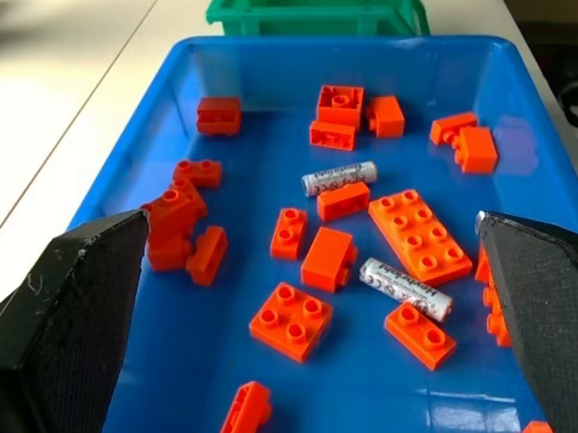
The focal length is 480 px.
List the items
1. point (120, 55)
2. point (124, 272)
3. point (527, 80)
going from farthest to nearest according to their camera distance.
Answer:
point (120, 55) → point (527, 80) → point (124, 272)

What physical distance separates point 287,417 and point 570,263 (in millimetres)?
164

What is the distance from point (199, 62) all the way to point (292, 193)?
0.408ft

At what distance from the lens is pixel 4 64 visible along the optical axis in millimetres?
468

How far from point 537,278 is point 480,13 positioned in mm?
483

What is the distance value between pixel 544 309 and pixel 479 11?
0.49m

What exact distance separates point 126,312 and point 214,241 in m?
0.17

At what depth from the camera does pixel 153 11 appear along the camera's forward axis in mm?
535

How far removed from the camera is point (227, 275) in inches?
10.21

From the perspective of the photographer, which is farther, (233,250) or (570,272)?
(233,250)

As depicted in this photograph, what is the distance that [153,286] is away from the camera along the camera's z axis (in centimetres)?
25.4

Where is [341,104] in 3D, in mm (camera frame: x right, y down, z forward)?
(36, -77, 330)

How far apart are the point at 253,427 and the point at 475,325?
11.5 centimetres

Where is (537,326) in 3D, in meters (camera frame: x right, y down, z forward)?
(0.041, 0.018, 0.081)

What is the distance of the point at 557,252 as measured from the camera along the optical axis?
0.07 metres

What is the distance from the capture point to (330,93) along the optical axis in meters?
0.34

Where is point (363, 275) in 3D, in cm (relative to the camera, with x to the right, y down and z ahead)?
(3.7, 3.0, 24.5)

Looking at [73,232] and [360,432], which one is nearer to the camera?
[73,232]

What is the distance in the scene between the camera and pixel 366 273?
0.24 m

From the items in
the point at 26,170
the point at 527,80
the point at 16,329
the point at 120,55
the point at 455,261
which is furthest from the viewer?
the point at 120,55

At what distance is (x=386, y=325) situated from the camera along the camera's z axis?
233 millimetres

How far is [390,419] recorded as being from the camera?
8.21 inches

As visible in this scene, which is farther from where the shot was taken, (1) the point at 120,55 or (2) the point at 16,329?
(1) the point at 120,55
